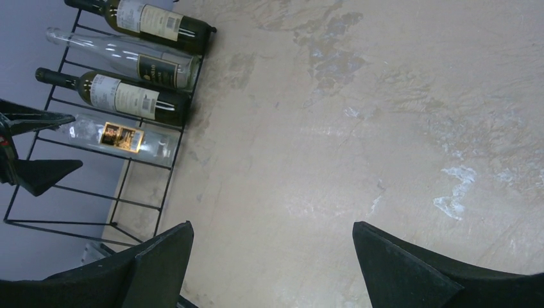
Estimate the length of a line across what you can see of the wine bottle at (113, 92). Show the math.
Physical size ≈ 29.8 cm
Edge pixels: (36, 71), (186, 112)
Size in pixels = √((186 - 36)² + (112 - 71)²) = 156 px
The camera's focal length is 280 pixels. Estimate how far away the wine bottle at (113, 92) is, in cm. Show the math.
Distance = focal length · physical size / size in pixels = 280 · 29.8 / 156 = 53.5 cm
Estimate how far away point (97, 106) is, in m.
0.561
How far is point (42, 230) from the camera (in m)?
0.653
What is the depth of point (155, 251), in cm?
9.8
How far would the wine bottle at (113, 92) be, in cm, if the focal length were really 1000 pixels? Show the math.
Distance = focal length · physical size / size in pixels = 1000 · 29.8 / 156 = 191.0 cm
